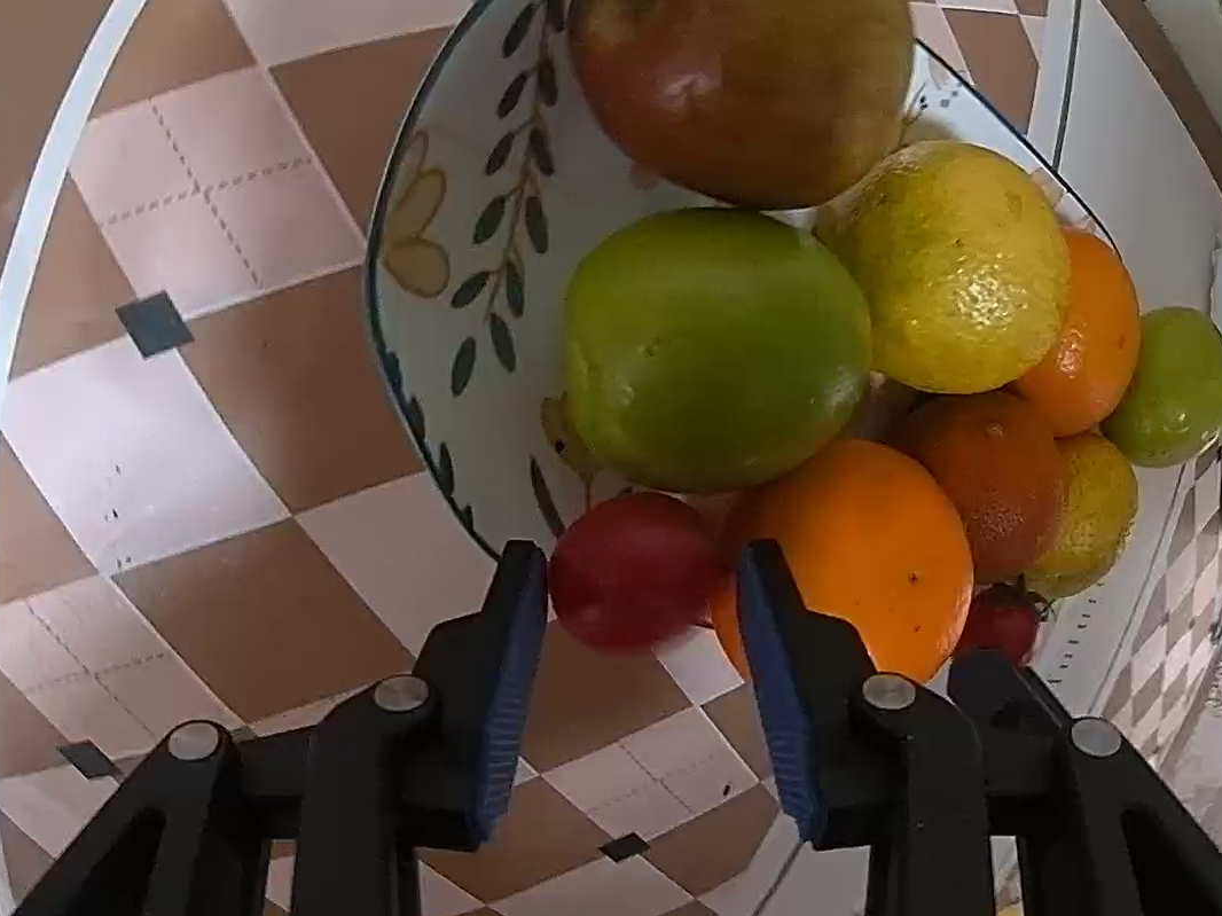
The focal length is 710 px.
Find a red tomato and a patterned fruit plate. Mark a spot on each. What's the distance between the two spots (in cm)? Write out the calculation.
Red tomato: at (632, 572), depth ≈ 12.0 cm
Patterned fruit plate: at (447, 217), depth ≈ 12.9 cm
Gap across the image ≈ 7.4 cm
Depth gap = 12.9 - 12.0 = 0.9 cm
Distance = √(gap across the image² + depth gap²) = √(7.4² + 0.9²) = 7.5 cm
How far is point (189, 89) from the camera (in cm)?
11.9
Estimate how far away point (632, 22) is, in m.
0.10
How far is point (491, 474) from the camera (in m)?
0.14
